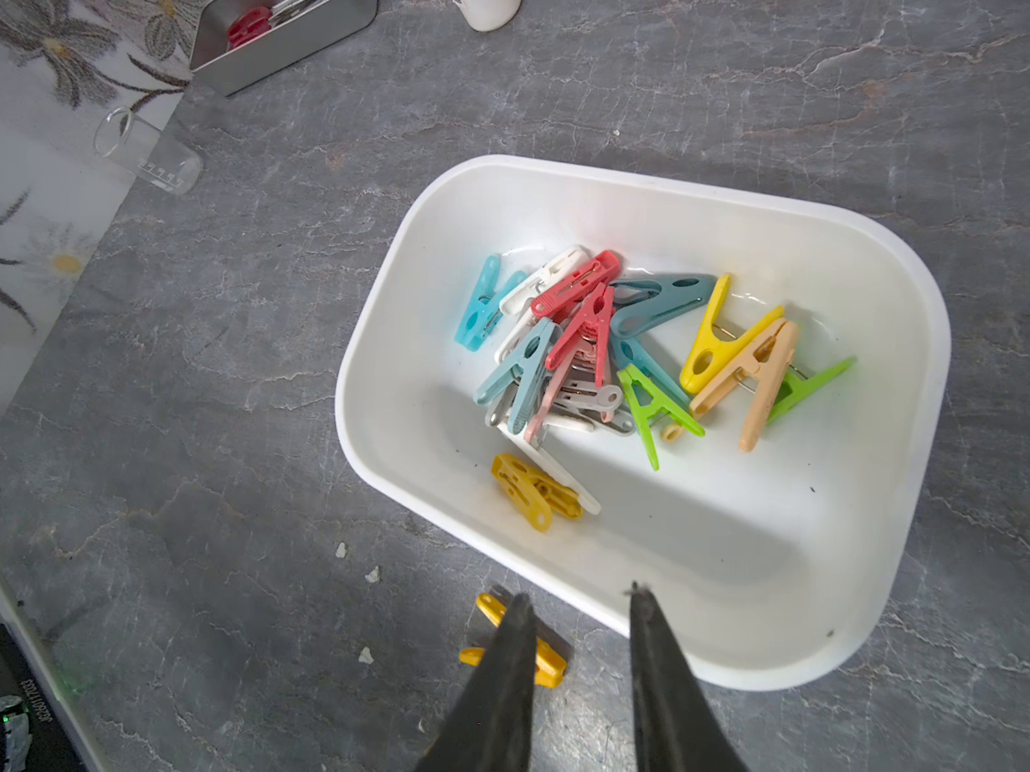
**Question:** Compute the depth of the white storage box in camera coordinates. Use centimetres. Leave out the unit.
**Answer:** 22.6

**Question:** Tell me how wide the white storage box is. Use centimetres. Leave out the unit.
**Answer:** 16.3

**Question:** How long is the white storage box, as best you can tell (centimetres)? Leave out the unit.
**Answer:** 24.4

